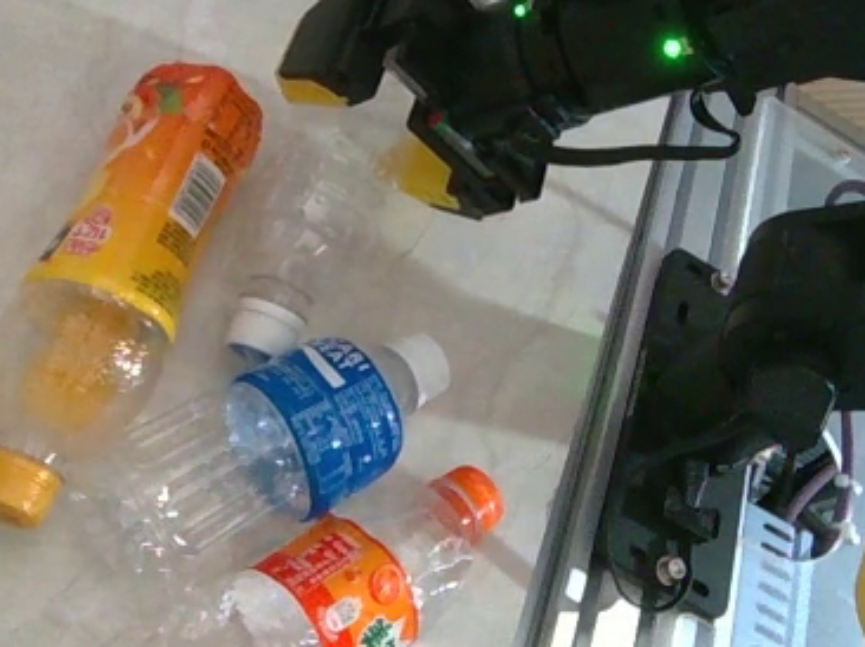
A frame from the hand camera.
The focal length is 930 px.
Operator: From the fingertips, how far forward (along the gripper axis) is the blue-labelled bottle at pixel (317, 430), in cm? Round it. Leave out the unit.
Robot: 21
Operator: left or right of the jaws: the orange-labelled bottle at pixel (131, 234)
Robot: left
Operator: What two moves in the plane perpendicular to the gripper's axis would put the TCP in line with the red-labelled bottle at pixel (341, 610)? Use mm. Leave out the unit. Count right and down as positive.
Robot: [-16, 194]
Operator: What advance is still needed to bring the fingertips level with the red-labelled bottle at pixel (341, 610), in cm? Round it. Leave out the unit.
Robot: 16
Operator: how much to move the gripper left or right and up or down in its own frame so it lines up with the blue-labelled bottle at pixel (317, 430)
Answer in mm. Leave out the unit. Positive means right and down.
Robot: [-26, 154]
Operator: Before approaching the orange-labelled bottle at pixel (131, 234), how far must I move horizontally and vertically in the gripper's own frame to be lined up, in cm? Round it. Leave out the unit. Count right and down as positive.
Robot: [-10, 9]
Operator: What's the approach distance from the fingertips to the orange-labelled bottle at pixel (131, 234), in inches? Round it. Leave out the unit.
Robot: 10
